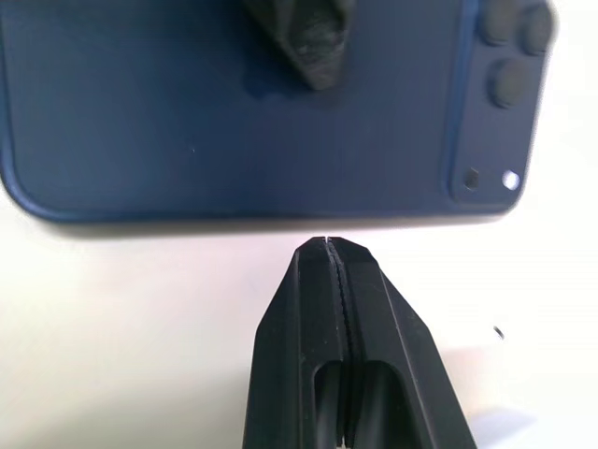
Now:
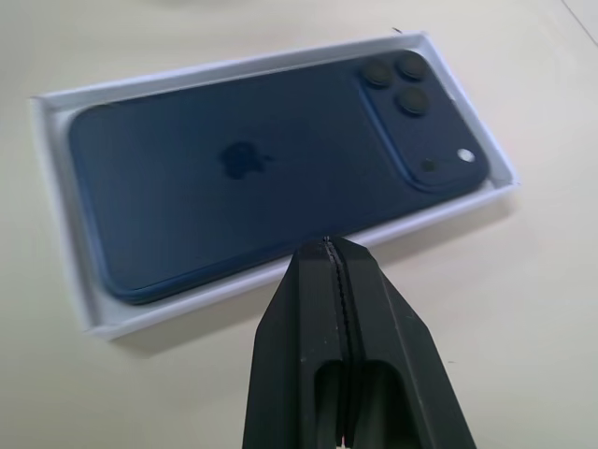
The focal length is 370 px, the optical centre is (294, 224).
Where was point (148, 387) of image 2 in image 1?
out of view
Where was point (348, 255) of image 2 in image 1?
on the gripper
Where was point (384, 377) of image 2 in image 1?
on the gripper
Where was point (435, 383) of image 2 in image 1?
on the gripper
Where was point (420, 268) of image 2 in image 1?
out of view
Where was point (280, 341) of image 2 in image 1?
on the gripper
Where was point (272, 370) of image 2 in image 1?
on the gripper
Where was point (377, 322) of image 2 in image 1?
on the gripper
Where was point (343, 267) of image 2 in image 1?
on the gripper
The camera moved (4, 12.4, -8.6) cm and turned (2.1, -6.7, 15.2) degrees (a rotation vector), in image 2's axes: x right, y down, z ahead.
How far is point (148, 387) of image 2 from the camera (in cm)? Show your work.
In image 1: out of view, so can't triangulate
Depth ≈ 12.3 cm
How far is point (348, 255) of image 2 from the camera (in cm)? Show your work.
In image 1: it moves with the camera, so can't triangulate
Depth ≈ 8.0 cm
